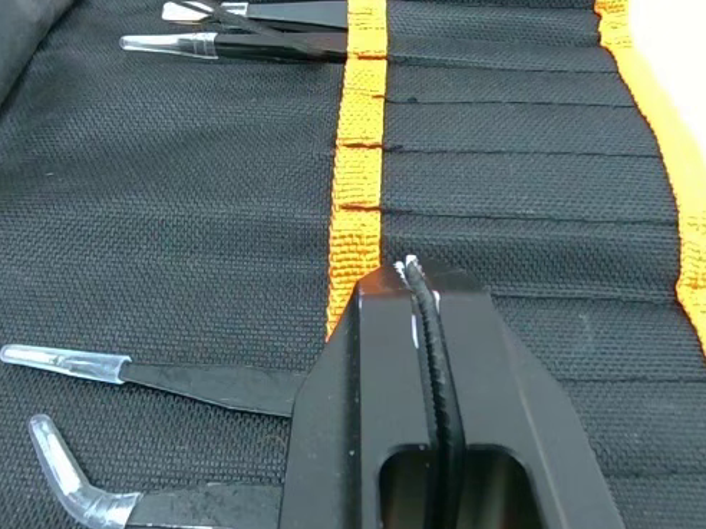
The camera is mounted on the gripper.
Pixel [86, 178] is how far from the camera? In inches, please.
Somewhere near 4.9 in.
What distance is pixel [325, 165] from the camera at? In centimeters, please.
It's 12.1 cm away.
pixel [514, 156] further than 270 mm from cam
Nope.
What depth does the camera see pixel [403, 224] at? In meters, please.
0.112 m from the camera.
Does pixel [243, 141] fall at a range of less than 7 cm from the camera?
Nope.
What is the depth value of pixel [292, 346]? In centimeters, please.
Around 10.3 cm.
